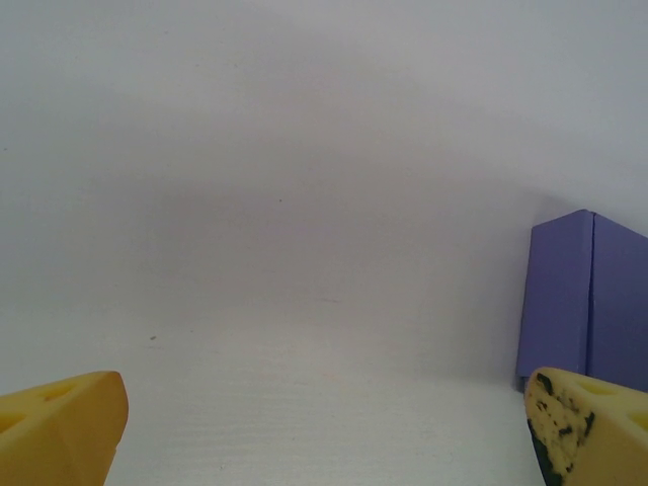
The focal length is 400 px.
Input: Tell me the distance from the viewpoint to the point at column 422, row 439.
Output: 20.9 centimeters.
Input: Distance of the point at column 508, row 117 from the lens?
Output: 27.9 centimeters.
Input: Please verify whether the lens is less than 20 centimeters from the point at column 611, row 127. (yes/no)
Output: No.
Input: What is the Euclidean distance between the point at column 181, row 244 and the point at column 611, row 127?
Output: 33.7 centimeters.
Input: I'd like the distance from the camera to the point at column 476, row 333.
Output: 23.4 centimeters.
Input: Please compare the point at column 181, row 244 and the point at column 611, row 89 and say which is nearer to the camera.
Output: The point at column 181, row 244.
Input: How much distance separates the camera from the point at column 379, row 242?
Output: 22.6 centimeters.
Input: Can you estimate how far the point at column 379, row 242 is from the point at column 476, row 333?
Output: 8.0 centimeters.
